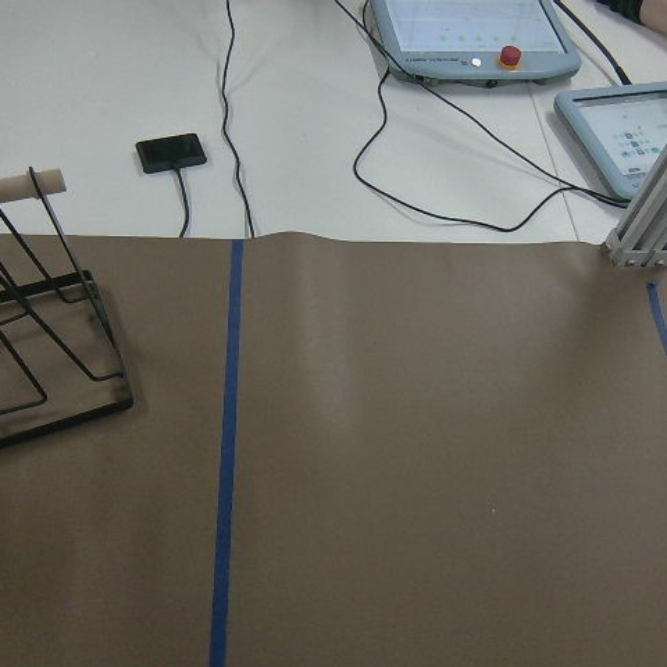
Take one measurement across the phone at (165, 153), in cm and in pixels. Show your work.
Actual span ≈ 7.2 cm
Endpoints: (140, 158), (202, 148)
Span in pixels = √((202 - 140)² + (158 - 148)²) = 63 px
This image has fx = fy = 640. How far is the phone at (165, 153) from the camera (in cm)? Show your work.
Depth = focal length × actual span / span in pixels = 640 × 7.2 / 63 = 73.1 cm
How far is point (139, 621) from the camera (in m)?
0.418
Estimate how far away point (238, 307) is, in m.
0.558
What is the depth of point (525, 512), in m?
0.497
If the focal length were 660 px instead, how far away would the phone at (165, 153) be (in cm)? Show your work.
Depth = focal length × actual span / span in pixels = 660 × 7.2 / 63 = 75.4 cm
